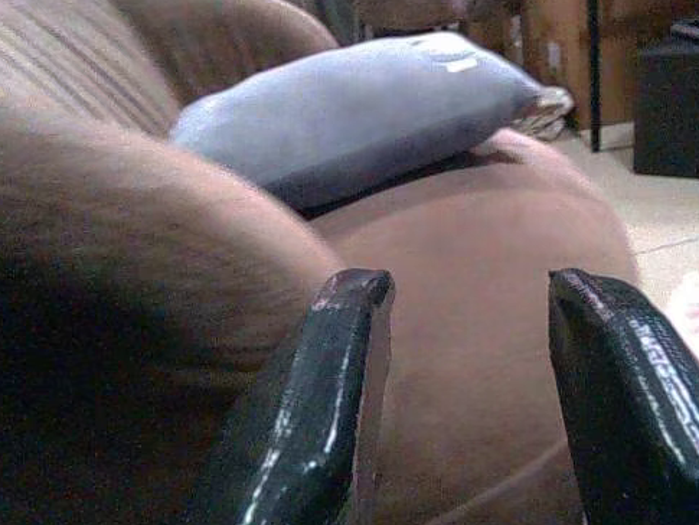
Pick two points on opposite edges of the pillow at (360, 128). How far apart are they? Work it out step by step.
Real span ≈ 16.0 cm
Edge pixels: (335, 51), (379, 183)
Span in pixels = √((379 - 335)² + (183 - 51)²) = 139 px
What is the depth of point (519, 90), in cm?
62.1
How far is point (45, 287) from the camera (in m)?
0.218
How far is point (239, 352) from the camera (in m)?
0.241
